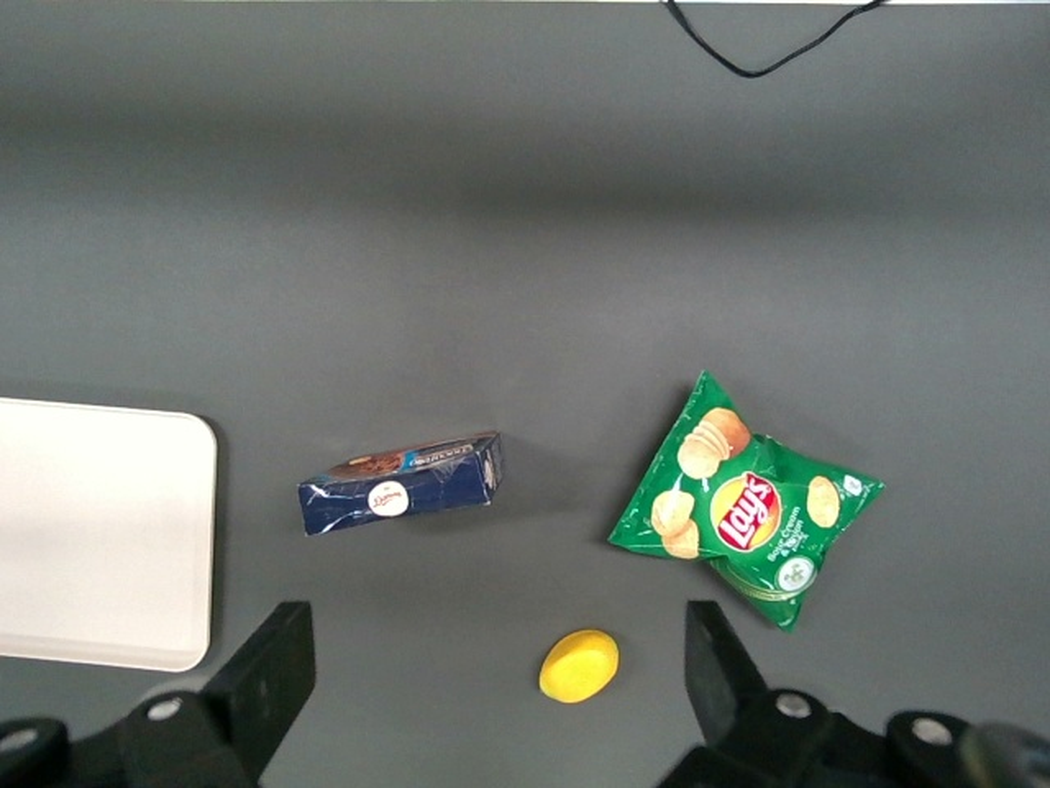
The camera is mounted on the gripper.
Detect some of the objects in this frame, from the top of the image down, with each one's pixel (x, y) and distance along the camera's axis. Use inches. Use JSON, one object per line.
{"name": "blue cookie box", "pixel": [447, 475], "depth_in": 18.2}
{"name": "green chip bag", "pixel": [766, 516], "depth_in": 21.9}
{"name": "yellow lemon", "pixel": [579, 665], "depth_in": 23.4}

